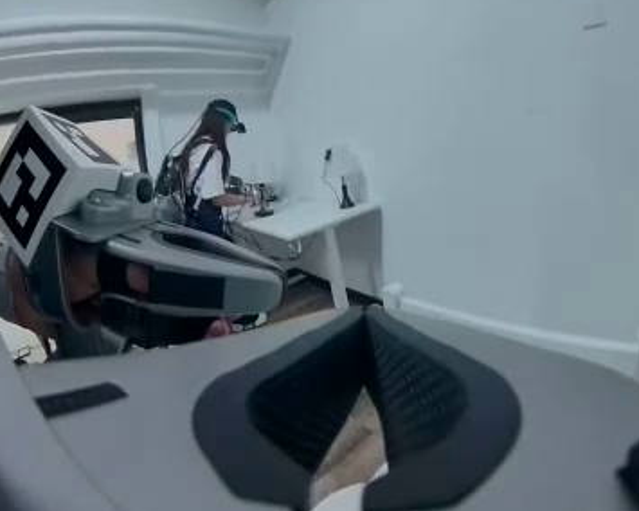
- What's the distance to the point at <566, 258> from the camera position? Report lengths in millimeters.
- approximately 873 millimeters
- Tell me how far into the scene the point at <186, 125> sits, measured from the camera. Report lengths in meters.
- approximately 2.050 meters
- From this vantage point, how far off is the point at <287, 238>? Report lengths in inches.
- approximately 51.2 inches
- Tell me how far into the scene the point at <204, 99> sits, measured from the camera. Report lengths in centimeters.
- approximately 204.6 centimeters
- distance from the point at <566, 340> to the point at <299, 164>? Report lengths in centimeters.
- approximately 213.4 centimeters
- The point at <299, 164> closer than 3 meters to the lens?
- yes
